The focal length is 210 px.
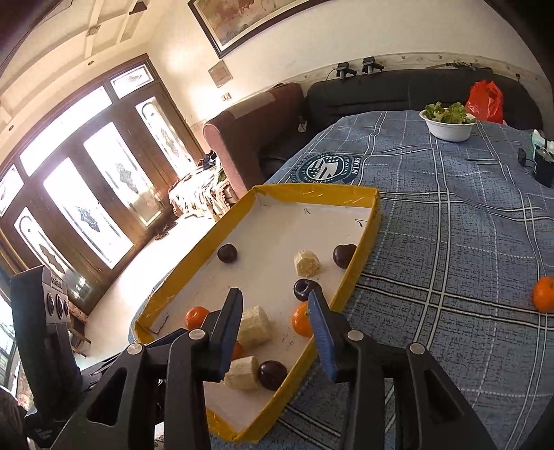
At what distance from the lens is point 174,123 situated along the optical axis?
2.687 metres

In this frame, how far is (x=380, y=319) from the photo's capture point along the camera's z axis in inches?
6.84

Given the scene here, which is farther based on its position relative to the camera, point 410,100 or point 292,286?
point 410,100

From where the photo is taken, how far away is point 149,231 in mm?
2736

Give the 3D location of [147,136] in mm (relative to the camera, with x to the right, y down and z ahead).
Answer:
(-1829, -1485, 2425)

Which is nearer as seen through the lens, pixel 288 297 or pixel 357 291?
pixel 357 291

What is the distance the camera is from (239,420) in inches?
5.61

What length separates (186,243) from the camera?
82.98 inches

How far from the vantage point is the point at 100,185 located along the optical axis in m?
2.071

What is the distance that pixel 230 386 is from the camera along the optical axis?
0.157 m

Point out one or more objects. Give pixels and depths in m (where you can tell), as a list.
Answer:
- red bag [485,98]
- white bowl [450,128]
- blue checked cloth [450,215]: 0.209 m

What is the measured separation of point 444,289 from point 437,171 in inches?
8.86

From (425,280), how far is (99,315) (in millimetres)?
3133

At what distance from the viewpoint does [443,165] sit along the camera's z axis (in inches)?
10.50

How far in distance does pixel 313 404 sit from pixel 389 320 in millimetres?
104

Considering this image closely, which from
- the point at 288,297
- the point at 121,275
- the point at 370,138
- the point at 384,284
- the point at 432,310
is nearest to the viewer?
the point at 432,310

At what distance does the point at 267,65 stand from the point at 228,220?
201.7 cm

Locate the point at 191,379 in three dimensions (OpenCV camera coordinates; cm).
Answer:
(-2.6, 4.4, 5.2)
